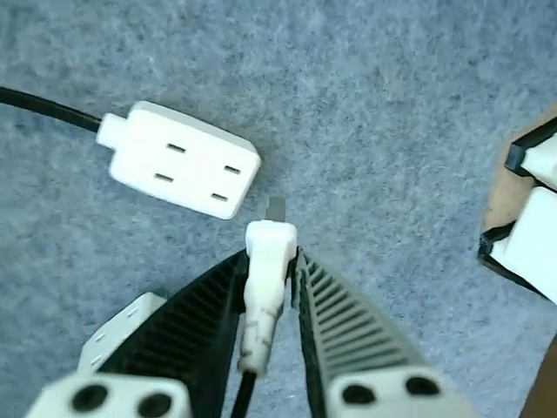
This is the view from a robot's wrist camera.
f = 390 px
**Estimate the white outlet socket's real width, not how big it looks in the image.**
32mm

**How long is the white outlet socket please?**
56mm

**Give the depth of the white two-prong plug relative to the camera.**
117mm

